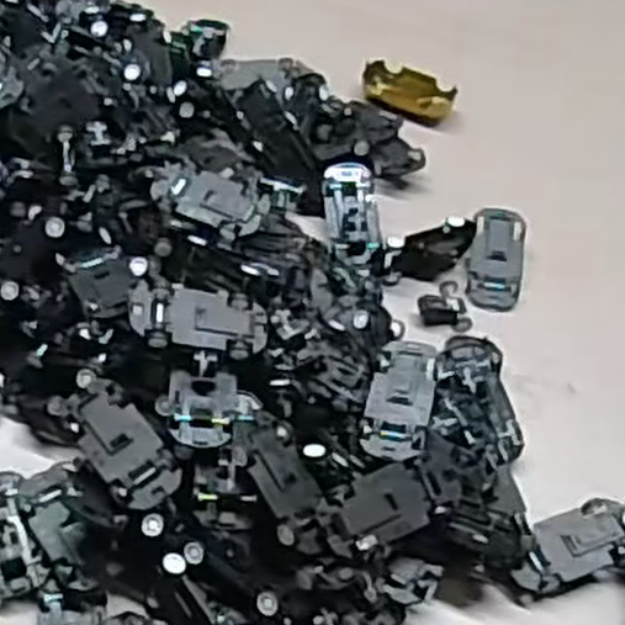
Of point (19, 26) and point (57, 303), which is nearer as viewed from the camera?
point (57, 303)

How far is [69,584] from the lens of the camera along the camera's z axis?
0.408 m

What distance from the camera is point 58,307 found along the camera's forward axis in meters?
0.467

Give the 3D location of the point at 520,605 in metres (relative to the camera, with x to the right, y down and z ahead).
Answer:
(0.095, 0.134, 0.441)

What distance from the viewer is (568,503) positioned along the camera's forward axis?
1.512 ft

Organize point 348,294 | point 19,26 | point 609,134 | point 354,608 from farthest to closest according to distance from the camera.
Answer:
1. point 609,134
2. point 19,26
3. point 348,294
4. point 354,608

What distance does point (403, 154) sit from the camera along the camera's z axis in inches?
23.99

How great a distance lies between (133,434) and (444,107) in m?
0.350

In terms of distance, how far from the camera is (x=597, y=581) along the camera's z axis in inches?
17.78

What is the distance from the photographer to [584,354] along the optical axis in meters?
0.543

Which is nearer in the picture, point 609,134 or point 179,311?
point 179,311

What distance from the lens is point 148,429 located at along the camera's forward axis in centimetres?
42.2

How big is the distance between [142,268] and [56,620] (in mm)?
171

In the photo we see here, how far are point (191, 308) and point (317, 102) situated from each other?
0.219 meters

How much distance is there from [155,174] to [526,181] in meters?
0.249

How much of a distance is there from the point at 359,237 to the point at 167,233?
119 millimetres

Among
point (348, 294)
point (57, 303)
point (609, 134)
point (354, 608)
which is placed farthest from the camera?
point (609, 134)

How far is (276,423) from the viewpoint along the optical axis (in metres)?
0.431

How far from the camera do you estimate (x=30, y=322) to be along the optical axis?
467 millimetres

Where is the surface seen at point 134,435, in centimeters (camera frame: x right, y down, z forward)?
(-7.8, 5.4, 41.9)

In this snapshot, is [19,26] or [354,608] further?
[19,26]

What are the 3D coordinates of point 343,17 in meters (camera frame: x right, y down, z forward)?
(0.022, -0.217, 0.727)

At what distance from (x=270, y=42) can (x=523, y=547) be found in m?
0.420
